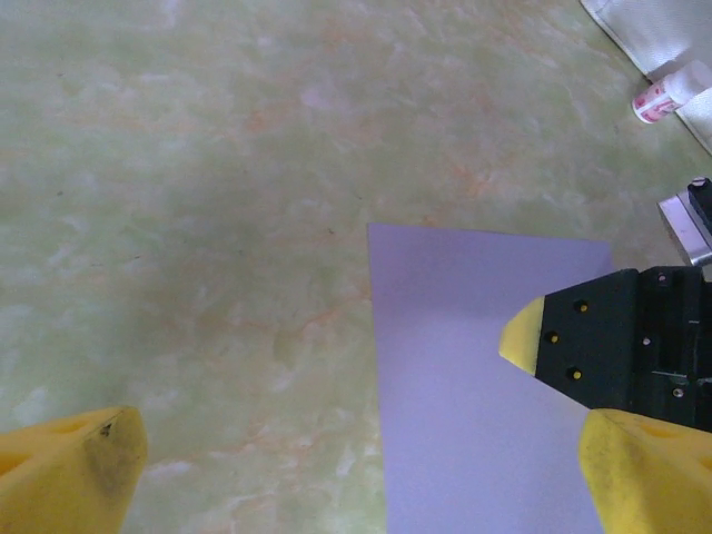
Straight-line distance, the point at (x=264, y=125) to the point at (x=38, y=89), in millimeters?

About 114 mm

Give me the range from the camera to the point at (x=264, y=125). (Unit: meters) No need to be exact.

About 0.26 m

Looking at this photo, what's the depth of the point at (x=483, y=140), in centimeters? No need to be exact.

About 32 cm

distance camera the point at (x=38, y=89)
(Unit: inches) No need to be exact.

About 9 in

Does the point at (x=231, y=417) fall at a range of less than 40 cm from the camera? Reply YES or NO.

YES

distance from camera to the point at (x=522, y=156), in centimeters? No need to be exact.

About 33 cm

